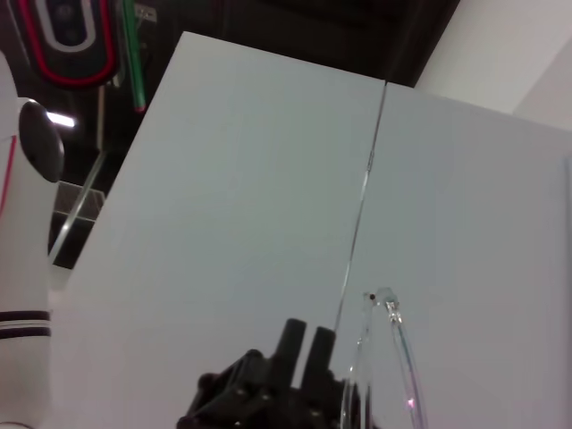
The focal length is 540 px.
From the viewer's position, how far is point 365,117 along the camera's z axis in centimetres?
93.5

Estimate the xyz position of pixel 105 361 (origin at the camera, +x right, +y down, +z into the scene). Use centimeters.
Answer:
(-23.6, 18.4, 68.9)

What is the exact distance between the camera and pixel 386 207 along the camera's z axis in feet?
2.836

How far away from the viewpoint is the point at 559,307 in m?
0.842

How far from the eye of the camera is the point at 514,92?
1.548m

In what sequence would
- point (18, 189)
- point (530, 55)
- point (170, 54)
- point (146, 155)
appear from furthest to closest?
point (170, 54), point (530, 55), point (146, 155), point (18, 189)

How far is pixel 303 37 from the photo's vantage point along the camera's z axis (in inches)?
120.25

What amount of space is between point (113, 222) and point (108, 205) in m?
0.030

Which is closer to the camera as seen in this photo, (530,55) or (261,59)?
(261,59)

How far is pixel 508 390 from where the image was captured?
0.773m

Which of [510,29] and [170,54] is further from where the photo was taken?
[170,54]

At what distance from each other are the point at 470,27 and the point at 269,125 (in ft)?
5.143

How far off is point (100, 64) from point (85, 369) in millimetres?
502

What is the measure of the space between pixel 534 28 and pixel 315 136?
0.966 metres

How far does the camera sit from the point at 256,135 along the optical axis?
88.0cm

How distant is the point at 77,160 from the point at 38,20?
160.23 inches

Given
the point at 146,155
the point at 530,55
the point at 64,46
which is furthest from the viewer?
the point at 530,55

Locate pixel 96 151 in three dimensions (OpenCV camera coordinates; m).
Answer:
(-1.435, -0.475, 4.010)

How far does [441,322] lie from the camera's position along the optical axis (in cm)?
79.9

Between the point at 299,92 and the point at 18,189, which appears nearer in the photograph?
the point at 18,189

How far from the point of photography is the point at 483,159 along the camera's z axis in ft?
3.092

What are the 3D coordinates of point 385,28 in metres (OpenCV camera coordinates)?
(0.491, -0.985, 2.855)

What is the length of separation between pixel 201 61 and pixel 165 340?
0.480 metres
